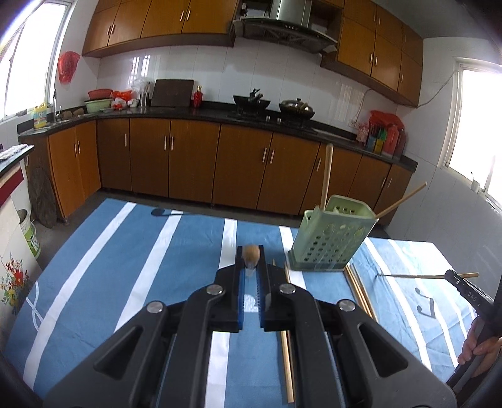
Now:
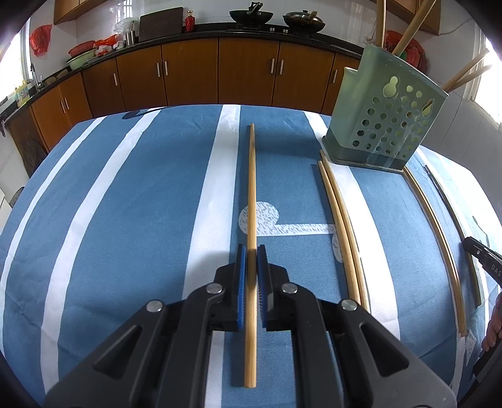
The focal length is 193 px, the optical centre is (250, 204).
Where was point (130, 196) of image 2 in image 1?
[174, 283]
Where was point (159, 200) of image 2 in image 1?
[192, 289]
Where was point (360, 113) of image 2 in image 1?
[308, 244]
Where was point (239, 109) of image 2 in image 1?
[236, 225]
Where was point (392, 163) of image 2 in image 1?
[334, 266]
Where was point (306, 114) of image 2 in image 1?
[281, 230]
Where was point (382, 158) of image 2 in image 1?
[326, 265]
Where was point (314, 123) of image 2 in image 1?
[285, 239]
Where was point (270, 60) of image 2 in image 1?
[263, 149]
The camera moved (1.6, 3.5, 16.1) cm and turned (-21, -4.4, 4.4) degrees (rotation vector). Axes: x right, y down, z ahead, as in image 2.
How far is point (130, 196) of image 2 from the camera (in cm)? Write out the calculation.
Match in image 1: (174, 283)
Lens distortion: too large to triangulate
Depth by eye ~ 15.5 cm
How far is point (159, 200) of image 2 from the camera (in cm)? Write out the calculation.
Match in image 1: (192, 289)
Lens distortion: too large to triangulate
Depth by eye ~ 15.5 cm
